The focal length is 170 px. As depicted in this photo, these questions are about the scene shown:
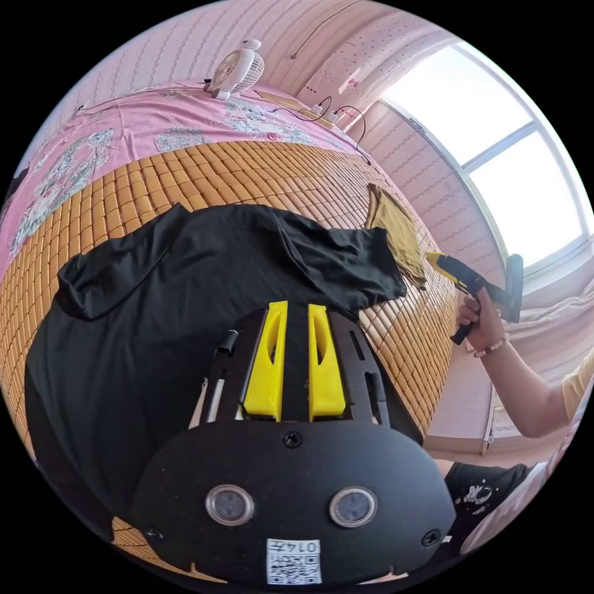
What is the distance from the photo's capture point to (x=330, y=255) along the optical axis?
246mm

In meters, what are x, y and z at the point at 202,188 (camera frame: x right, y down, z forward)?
(-0.141, -0.166, 0.197)

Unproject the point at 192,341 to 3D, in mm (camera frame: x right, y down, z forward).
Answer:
(-104, 37, 147)

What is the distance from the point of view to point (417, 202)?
3.200 ft

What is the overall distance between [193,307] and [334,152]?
648 mm

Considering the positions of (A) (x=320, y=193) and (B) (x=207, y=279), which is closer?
(B) (x=207, y=279)

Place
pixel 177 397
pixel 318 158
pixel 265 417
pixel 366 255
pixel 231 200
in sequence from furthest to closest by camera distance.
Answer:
pixel 318 158 > pixel 366 255 > pixel 231 200 > pixel 177 397 > pixel 265 417

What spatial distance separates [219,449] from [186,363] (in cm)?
12.9

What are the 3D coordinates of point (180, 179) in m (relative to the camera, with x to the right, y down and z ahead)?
(-0.178, -0.185, 0.184)

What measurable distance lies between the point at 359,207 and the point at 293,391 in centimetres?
41.1

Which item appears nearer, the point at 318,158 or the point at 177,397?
the point at 177,397

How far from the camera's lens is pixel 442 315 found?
44.7 centimetres

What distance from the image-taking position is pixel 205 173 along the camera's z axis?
20.7 centimetres

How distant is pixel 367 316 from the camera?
267mm

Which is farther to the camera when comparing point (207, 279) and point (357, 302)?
point (357, 302)

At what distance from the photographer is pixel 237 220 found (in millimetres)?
192

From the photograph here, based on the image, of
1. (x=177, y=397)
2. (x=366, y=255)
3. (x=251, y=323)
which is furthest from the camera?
(x=366, y=255)

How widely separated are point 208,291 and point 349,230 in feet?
0.863

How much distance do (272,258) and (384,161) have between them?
4.615 ft

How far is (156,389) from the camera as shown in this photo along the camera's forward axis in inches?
4.59

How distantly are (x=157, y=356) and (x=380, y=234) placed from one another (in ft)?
1.333

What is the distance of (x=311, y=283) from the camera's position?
8.78 inches

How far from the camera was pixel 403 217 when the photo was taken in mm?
472
